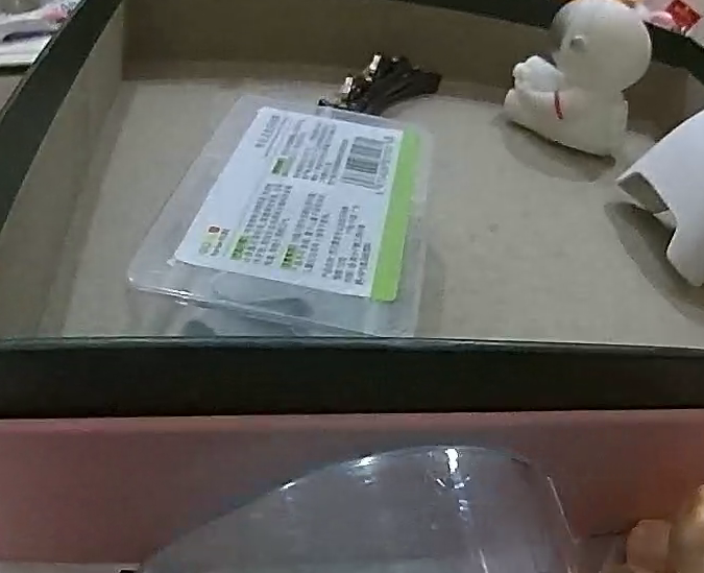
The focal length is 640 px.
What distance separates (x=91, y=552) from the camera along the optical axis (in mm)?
104

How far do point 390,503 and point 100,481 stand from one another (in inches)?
1.78

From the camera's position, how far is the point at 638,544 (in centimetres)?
11.5

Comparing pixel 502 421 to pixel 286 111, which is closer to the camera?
pixel 502 421

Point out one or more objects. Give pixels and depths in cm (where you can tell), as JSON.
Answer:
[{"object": "black comb", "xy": [392, 88], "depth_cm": 25.7}, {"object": "white figurine", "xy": [585, 72], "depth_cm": 24.5}, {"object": "clear labelled case", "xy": [298, 218]}]

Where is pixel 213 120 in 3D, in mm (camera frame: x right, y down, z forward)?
(-51, -63, 233)

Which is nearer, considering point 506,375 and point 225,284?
point 506,375

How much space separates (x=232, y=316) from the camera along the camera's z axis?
0.116 m

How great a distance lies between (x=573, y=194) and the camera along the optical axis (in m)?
0.235

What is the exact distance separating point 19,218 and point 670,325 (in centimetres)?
18.4

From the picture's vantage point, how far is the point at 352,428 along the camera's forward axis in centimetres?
8.8

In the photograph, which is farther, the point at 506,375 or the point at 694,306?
the point at 694,306

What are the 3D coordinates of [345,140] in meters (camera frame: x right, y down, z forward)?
(-0.002, -0.038, 0.166)

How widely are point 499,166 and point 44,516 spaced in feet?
0.648

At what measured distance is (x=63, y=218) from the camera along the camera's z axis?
16.1cm

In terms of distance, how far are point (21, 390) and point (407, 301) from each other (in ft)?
0.241

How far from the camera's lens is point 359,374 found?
8.5 centimetres

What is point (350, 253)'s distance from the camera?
0.433ft
